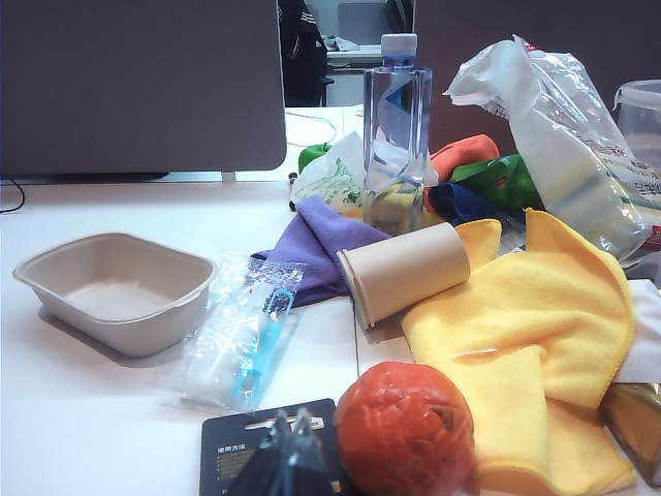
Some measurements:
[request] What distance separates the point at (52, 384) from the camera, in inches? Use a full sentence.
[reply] From the viewpoint of this photo, the point at (52, 384) is 14.0in away.
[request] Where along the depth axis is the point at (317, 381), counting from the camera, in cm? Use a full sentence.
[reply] Measured from the camera, the point at (317, 381) is 35.4cm away.
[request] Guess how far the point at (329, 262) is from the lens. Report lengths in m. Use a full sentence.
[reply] The distance from the camera to the point at (329, 262) is 0.457m.
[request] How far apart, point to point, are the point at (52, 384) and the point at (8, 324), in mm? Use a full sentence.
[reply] The 3D distance between the point at (52, 384) and the point at (8, 324) comes to 112mm.
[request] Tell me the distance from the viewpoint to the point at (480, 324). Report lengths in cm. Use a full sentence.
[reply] In this image, the depth of the point at (480, 324) is roughly 37.1cm.
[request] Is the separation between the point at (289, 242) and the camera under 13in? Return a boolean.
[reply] false
